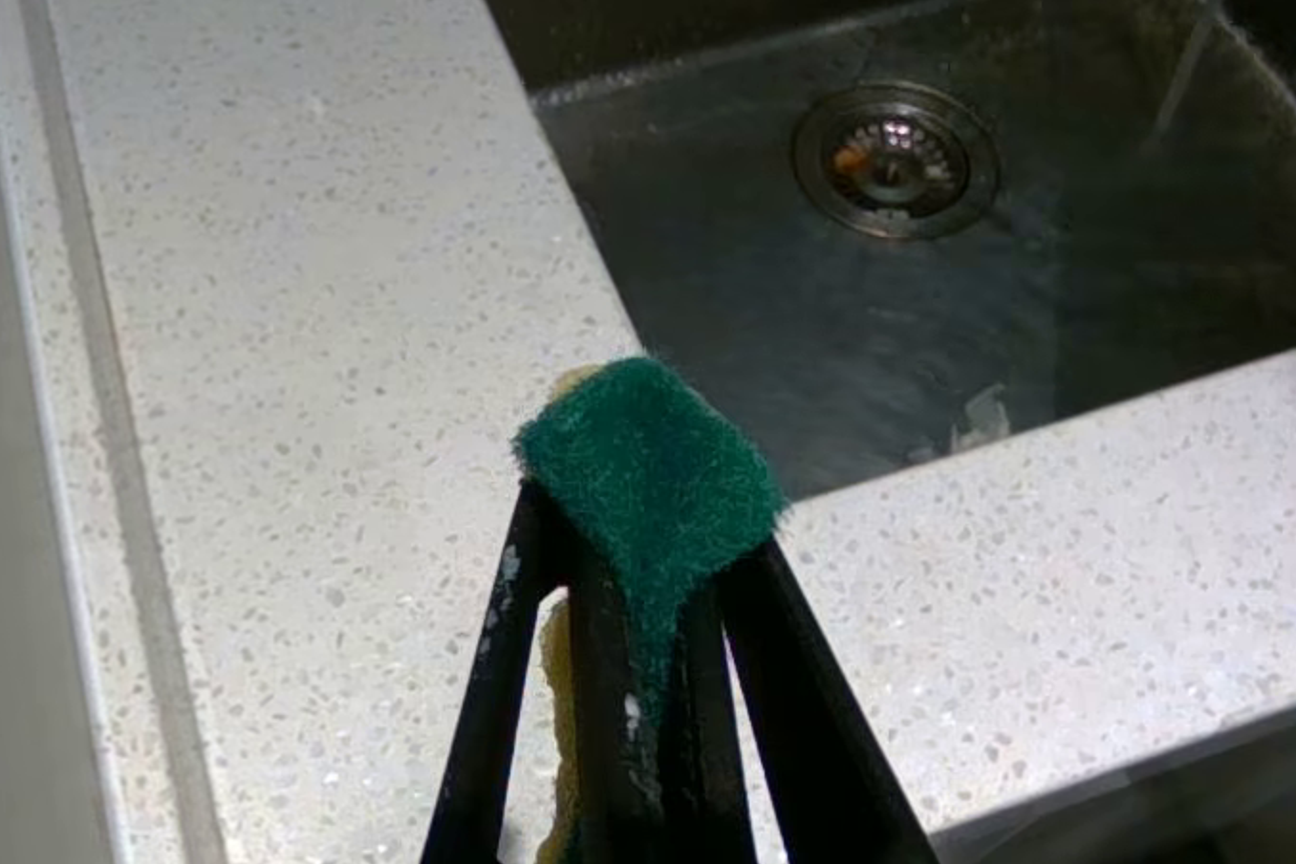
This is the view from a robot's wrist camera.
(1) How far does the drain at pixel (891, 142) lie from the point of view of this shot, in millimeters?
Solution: 723 millimeters
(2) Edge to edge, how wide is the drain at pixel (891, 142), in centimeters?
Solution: 11.8 centimeters
